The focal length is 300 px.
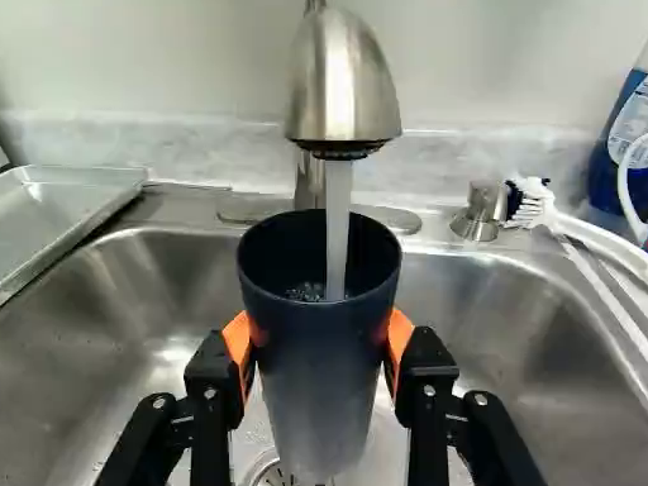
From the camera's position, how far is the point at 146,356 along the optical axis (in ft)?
1.374

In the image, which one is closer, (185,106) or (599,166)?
(599,166)

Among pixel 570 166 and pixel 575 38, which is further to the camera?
pixel 570 166

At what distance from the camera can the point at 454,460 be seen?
13.80 inches

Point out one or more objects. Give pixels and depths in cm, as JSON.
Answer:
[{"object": "white brush", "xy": [627, 255], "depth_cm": 30.6}, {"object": "metal tray", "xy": [15, 238], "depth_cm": 35.2}, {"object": "cup", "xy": [313, 384], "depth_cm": 13.1}, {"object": "sink", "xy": [533, 338], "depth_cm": 32.9}, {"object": "tap", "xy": [343, 86], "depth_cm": 11.9}]

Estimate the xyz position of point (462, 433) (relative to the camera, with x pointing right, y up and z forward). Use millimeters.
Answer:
(52, -72, 110)

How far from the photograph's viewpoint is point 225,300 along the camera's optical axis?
16.33 inches

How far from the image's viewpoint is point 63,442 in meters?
0.312

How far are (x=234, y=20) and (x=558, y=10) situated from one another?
1.191 ft

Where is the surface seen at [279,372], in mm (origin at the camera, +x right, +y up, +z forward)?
(-21, -59, 134)

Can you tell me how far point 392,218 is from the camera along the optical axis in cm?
38.4

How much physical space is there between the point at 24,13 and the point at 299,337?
1.911 ft

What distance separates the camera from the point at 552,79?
0.372 meters

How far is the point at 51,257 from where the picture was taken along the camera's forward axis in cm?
29.4

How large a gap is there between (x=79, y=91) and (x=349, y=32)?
503 mm

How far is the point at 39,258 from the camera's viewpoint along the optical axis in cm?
27.9

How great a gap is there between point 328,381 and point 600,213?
41.3cm

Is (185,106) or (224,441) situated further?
(185,106)
